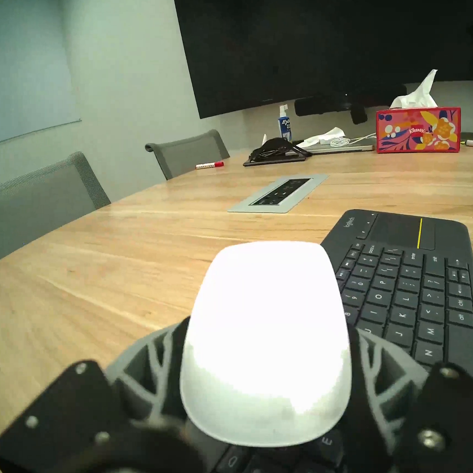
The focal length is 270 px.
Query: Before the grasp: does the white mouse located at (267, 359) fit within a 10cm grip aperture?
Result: Yes.
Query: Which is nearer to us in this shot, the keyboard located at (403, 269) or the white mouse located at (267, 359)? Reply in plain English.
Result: Out of the keyboard located at (403, 269) and the white mouse located at (267, 359), closest to the camera is the white mouse.
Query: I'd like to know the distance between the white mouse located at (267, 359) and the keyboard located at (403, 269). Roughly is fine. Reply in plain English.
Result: From the white mouse located at (267, 359) to the keyboard located at (403, 269) it is 16cm.
